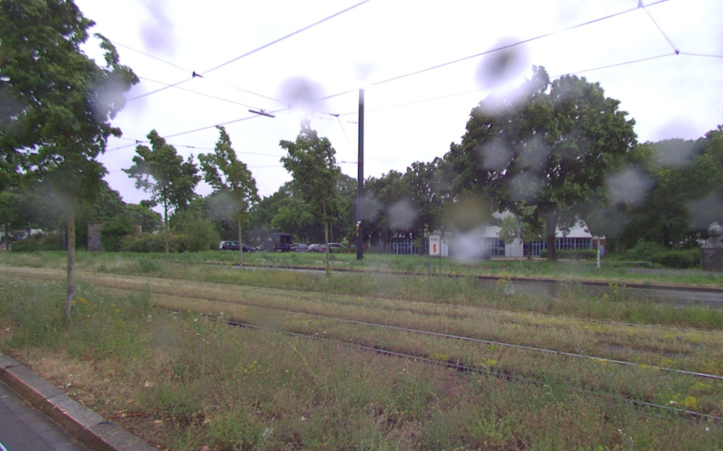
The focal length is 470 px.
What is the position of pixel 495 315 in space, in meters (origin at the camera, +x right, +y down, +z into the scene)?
(2.62, 1.71, 8.94)

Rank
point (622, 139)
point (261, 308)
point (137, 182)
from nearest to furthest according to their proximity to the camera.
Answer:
point (261, 308)
point (137, 182)
point (622, 139)

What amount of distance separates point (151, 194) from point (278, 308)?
16.4 metres

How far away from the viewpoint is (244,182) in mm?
21180

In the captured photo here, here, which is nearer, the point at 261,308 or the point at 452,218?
the point at 261,308

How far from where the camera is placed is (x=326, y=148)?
58.7ft

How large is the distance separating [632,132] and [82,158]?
93.8 feet

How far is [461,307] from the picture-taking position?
10.3m

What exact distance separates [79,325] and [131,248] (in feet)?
139

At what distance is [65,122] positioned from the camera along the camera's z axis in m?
6.98

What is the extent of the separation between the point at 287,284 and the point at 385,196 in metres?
30.7

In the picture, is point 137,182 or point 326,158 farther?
point 137,182

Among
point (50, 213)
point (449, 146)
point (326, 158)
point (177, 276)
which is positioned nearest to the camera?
point (326, 158)

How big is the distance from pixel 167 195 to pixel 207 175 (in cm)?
445

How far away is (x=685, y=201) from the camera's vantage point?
4386 cm

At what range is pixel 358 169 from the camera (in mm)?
30997

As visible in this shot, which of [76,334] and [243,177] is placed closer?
[76,334]

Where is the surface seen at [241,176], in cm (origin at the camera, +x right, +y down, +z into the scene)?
(-522, -208, 2074)

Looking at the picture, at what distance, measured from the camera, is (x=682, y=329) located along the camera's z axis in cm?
726

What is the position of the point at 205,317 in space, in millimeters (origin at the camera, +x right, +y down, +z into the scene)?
(-3155, 1819, 9615)

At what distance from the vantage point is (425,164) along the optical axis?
46.7 metres

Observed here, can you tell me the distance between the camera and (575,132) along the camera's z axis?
2628 cm

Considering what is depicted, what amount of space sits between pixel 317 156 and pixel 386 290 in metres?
6.53
